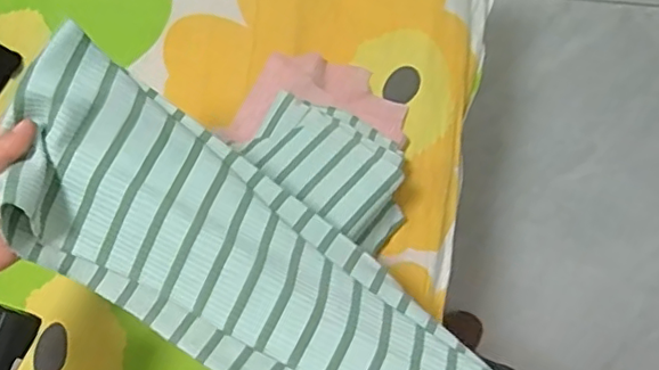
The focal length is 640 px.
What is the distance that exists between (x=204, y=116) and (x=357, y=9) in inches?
7.62

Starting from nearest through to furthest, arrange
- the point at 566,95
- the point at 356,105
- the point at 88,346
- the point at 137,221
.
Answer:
the point at 137,221, the point at 88,346, the point at 356,105, the point at 566,95

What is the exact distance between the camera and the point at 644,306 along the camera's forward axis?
1.130 m

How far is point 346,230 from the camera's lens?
543 mm

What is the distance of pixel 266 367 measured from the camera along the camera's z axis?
44.4 cm

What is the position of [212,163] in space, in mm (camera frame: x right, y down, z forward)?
(-84, -15, 457)

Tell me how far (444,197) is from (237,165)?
0.821 ft

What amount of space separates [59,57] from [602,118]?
1.079m

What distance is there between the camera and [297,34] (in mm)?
675

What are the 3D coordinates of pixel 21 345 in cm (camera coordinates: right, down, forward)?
(-19.8, 10.3, 39.2)

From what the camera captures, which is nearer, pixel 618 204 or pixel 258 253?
pixel 258 253

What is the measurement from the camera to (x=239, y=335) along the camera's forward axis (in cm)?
43.5

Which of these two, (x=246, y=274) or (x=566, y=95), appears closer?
(x=246, y=274)

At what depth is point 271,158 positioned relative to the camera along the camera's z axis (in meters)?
0.560

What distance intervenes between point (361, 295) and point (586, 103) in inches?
37.35

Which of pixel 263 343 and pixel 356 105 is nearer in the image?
pixel 263 343

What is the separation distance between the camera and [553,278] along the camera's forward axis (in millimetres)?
1129

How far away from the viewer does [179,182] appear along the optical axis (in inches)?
17.40

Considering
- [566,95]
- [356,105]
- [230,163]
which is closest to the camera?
[230,163]

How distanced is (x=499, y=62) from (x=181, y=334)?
0.923 metres

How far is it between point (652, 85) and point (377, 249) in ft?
2.892

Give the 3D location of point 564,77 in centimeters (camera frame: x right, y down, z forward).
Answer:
(43.9, -20.0, 127.9)

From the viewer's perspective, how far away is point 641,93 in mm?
1261
